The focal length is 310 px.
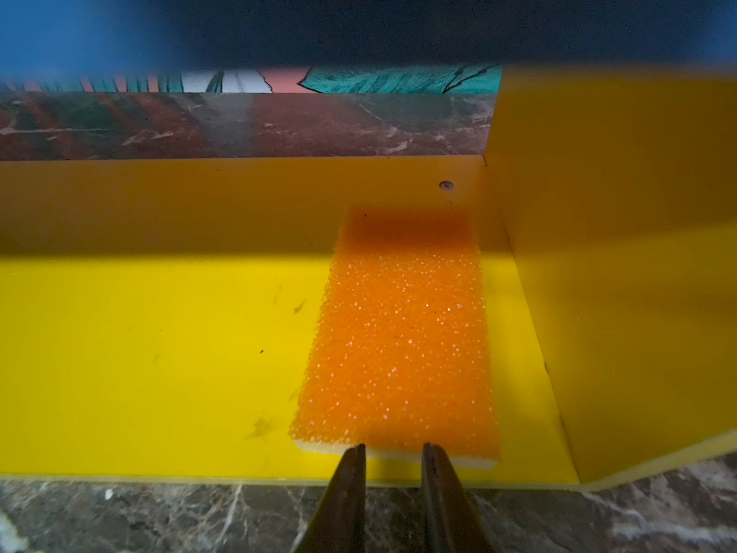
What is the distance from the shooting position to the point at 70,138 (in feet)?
1.036

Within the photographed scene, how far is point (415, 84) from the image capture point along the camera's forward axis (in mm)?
361

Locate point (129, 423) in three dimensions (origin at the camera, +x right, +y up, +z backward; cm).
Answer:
(-9.6, -5.6, -13.2)

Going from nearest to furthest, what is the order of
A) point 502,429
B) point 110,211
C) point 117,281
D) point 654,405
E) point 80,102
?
1. point 654,405
2. point 502,429
3. point 117,281
4. point 110,211
5. point 80,102

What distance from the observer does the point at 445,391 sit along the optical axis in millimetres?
106

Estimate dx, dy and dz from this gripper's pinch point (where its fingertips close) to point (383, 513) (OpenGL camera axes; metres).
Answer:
(0.000, -0.029, -0.020)

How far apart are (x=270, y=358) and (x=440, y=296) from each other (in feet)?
0.263

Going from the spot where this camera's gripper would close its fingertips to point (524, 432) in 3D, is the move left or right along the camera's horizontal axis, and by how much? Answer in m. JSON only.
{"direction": "right", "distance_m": 0.054}

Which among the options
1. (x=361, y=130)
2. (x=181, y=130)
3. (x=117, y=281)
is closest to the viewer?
(x=117, y=281)

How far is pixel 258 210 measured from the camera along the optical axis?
0.207 m

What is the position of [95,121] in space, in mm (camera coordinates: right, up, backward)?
(-272, 145, -337)

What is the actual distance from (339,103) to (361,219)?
21.8cm

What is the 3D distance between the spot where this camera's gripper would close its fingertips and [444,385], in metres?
0.031

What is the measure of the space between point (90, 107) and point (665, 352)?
50.6cm

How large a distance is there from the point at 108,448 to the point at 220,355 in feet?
0.160

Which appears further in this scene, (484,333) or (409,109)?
(409,109)

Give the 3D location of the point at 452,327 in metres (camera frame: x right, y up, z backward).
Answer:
(0.034, -0.019, -0.121)

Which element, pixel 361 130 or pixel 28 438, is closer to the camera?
pixel 28 438

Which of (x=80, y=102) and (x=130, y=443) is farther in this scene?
(x=80, y=102)

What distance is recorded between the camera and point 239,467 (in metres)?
0.117

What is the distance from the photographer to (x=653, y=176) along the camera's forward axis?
2.79 inches

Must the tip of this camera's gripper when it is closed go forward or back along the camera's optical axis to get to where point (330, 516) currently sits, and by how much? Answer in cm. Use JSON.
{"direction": "back", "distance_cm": 2.8}

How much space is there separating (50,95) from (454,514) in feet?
1.823

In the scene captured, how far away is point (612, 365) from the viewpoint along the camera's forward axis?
85 mm

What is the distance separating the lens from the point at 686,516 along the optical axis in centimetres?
10.1

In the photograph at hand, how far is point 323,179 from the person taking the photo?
0.734ft

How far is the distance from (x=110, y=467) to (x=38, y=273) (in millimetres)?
129
